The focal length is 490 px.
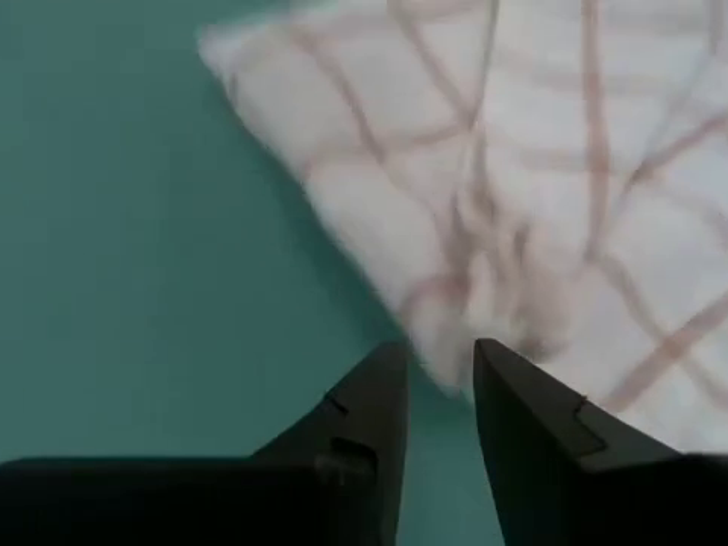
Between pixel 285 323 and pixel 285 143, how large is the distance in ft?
0.248

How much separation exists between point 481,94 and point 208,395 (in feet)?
0.540

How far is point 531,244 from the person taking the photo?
0.174 meters

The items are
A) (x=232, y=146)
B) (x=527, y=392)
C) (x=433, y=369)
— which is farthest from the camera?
(x=232, y=146)

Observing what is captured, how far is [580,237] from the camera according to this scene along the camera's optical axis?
7.08 inches

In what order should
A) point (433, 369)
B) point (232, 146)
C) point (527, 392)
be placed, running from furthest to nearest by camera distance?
point (232, 146), point (433, 369), point (527, 392)

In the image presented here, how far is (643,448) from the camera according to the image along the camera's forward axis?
0.058 metres

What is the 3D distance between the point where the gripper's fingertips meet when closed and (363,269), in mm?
64

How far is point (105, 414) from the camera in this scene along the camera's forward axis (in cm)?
15.2

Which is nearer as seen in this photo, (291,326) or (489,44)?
(291,326)

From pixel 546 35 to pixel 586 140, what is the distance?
0.218ft

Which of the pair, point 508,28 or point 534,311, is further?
point 508,28

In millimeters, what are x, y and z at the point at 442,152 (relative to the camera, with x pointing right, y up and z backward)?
(32, 49, -197)

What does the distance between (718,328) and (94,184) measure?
23.9cm

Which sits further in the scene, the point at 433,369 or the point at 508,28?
the point at 508,28

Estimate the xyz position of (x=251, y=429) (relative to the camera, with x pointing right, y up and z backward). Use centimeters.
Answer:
(-3.4, -4.7, -14.9)

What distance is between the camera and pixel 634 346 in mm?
161

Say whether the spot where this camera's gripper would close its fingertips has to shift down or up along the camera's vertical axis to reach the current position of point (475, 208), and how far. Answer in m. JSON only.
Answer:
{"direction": "up", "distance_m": 0.043}

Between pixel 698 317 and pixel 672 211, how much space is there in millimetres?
48

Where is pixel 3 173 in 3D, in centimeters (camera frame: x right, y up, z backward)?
(-14.0, 3.9, -19.8)

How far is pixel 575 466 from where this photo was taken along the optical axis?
2.26 inches

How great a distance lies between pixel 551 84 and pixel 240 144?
0.465 feet

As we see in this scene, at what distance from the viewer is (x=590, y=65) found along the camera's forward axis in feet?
0.741

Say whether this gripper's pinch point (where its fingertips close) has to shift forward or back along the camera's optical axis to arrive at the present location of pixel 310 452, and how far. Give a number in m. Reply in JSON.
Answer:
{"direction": "back", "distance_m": 0.050}

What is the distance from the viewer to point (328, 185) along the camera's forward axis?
0.185 meters

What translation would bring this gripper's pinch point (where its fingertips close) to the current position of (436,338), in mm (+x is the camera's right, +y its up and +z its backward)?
(6, -2, -46)

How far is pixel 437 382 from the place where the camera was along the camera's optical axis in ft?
0.503
